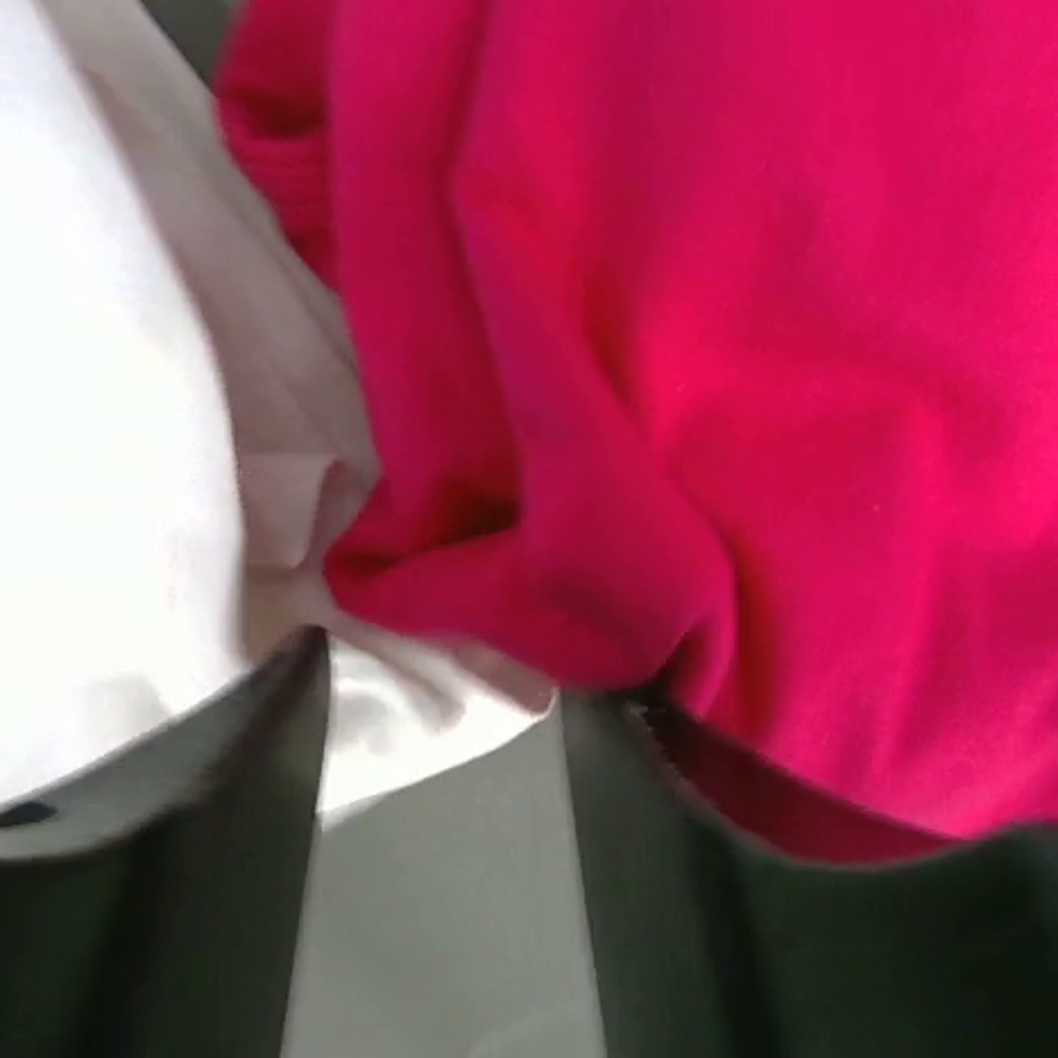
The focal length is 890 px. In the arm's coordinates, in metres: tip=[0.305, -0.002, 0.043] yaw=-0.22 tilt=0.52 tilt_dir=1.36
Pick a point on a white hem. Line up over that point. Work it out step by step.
White hem: pixel (399, 707)
Where the gripper would land: (444, 642)
Error right in the picture ≈ -0.008 m
Error up in the picture ≈ -0.019 m
Picture right, in the arm's axes = (cos(yaw), sin(yaw)) = (cos(-0.22), sin(-0.22)) = (0.976, -0.218)
Picture up, in the arm's axes = (-sin(yaw), cos(yaw)) = (0.218, 0.976)
Move = error right · picture right + error up · picture up = -0.008 · (0.976, -0.218) + (-0.019) · (0.218, 0.976) = (-0.012, -0.017) m
Target = tip + move = (0.305, -0.002) + (-0.012, -0.017) = (0.293, -0.019) m
Length of the move = √((-0.012)² + (-0.017)²) = 0.021 m
Lined up before moving (within 0.02 m)? 0.021 ≥ 0.02, so no
